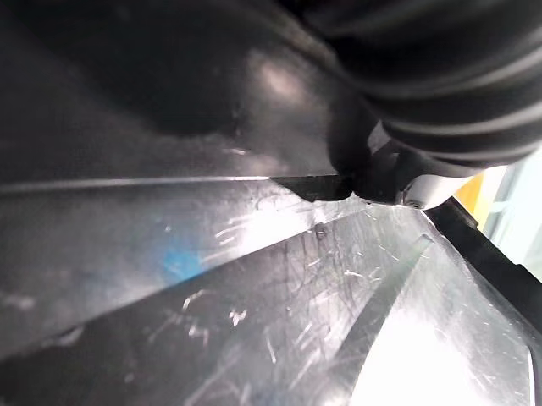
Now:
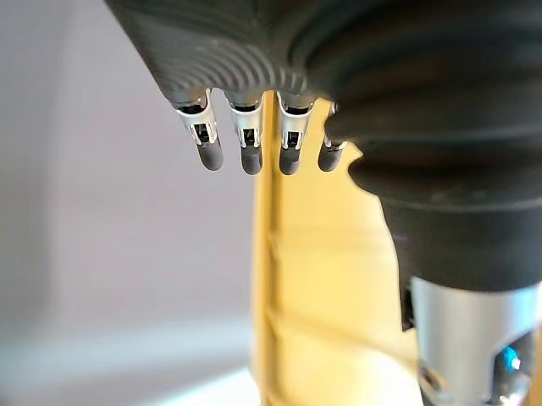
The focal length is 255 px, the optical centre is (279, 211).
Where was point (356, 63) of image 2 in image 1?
on the gripper
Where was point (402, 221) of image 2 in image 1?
on the gripper
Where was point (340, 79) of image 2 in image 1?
on the gripper
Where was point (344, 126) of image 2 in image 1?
on the gripper
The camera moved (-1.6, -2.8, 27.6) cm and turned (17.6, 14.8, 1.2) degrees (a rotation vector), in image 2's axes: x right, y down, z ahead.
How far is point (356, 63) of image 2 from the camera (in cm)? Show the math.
Match in image 1: it moves with the camera, so can't triangulate
Estimated depth ≈ 5.6 cm
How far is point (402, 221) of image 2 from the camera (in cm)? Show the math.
Match in image 1: it moves with the camera, so can't triangulate
Estimated depth ≈ 6.3 cm
